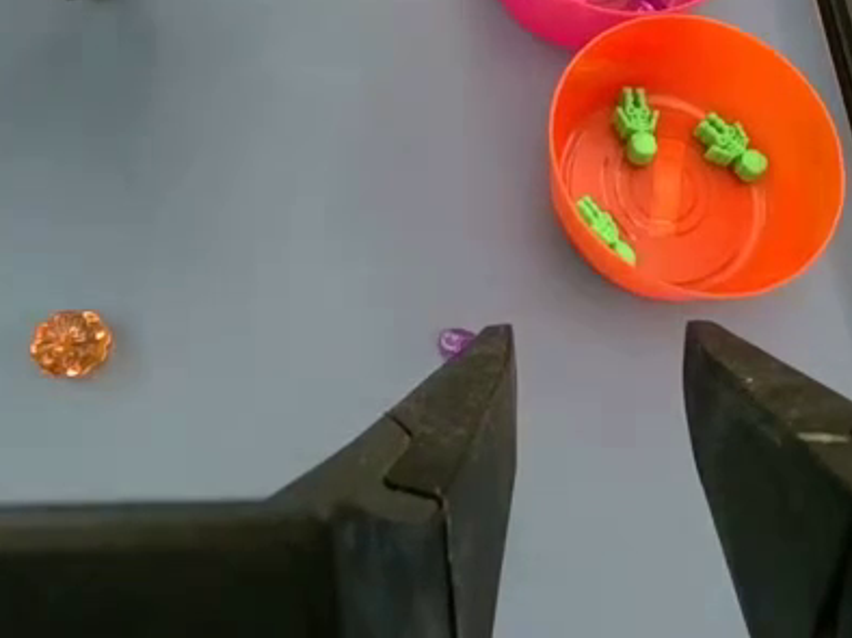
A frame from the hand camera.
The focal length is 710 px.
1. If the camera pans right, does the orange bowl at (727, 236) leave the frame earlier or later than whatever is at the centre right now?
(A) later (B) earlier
(A)
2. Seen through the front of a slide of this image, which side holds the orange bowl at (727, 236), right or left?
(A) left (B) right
(B)
